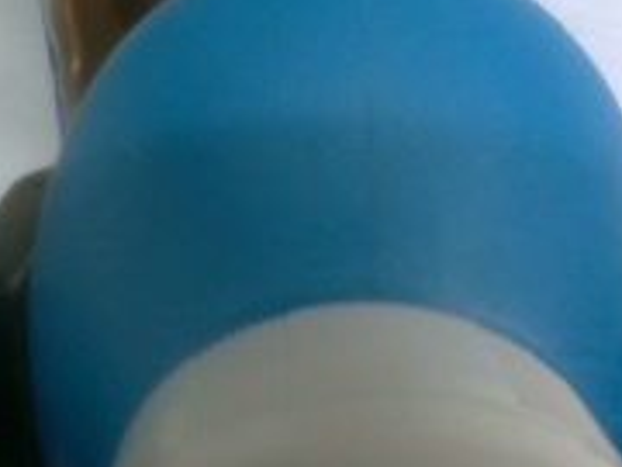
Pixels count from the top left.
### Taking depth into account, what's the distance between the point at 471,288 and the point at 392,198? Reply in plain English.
The point at 471,288 and the point at 392,198 are 0.4 inches apart.

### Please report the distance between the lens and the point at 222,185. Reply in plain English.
The point at 222,185 lies at roughly 2.7 inches from the camera.

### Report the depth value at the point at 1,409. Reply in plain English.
Seen from the camera, the point at 1,409 lies at a depth of 3.1 inches.

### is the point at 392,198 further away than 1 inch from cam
Yes.

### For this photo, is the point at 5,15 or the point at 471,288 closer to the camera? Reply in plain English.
The point at 5,15 and the point at 471,288 differ in depth, and the closer of them is the point at 471,288.

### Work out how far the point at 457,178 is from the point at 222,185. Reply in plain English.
The point at 222,185 lies at a distance from the point at 457,178 of about 0.8 inches.

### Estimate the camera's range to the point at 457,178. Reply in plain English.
The point at 457,178 sits 2.7 inches from the camera.

